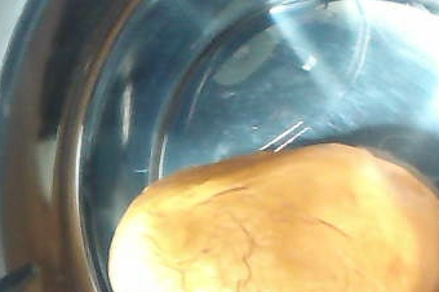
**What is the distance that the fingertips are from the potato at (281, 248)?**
0.010 metres

